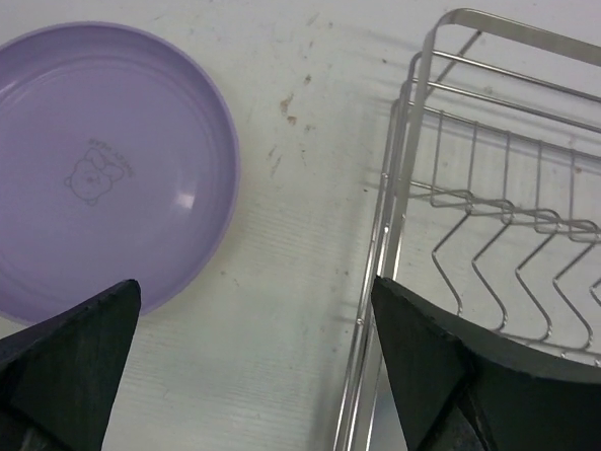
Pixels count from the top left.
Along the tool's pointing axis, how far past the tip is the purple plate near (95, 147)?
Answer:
13.8 cm more.
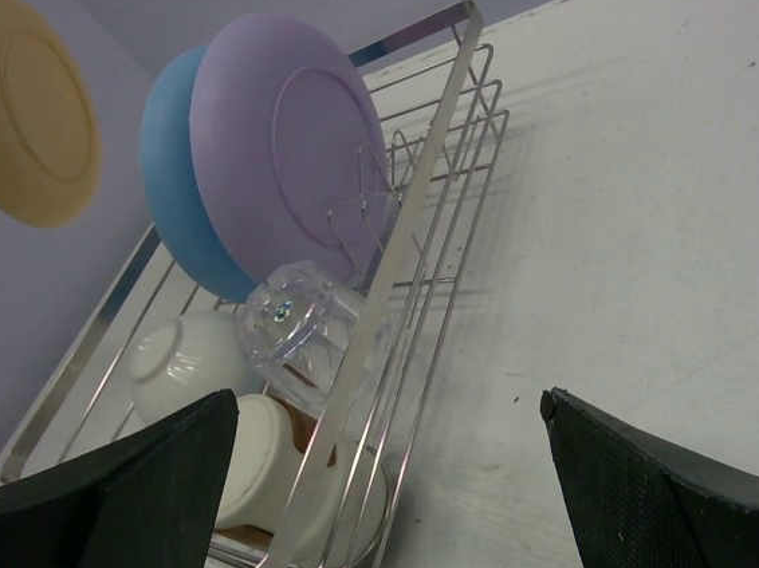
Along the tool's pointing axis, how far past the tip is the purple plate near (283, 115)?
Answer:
22.5 cm more.
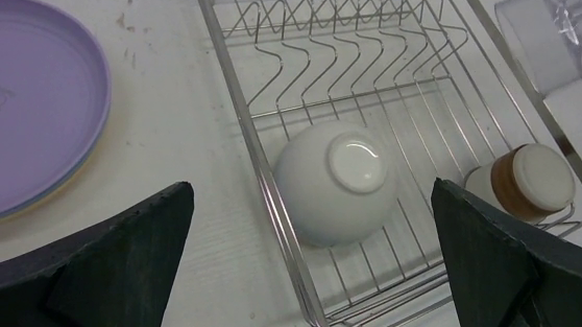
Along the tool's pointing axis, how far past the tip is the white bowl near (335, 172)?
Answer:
10.2 cm more.
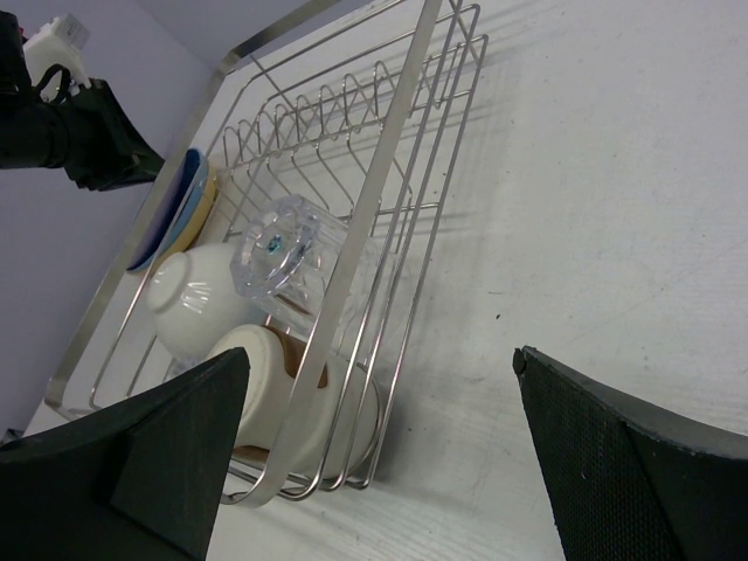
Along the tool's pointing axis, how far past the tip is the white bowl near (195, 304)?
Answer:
14.0 cm more.
